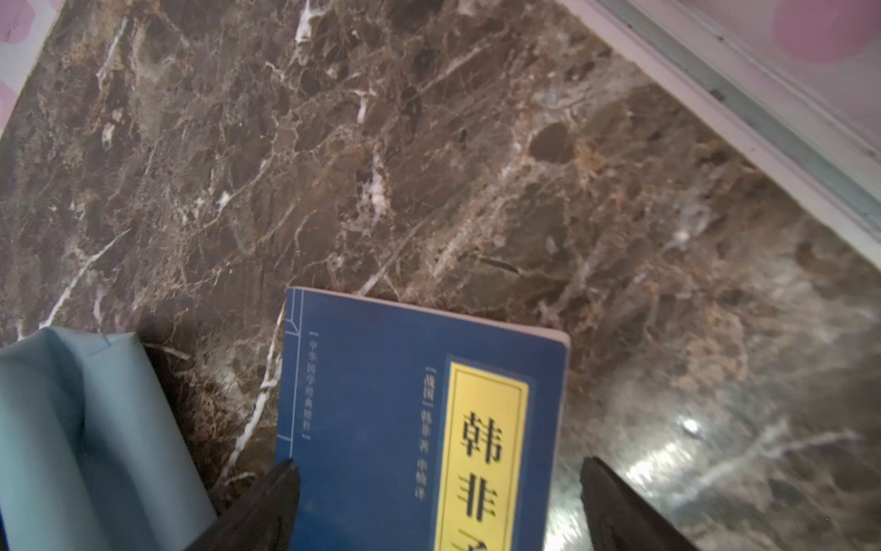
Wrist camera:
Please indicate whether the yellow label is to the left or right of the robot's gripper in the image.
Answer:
right
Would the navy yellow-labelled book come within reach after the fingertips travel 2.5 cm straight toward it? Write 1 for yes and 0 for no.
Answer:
0
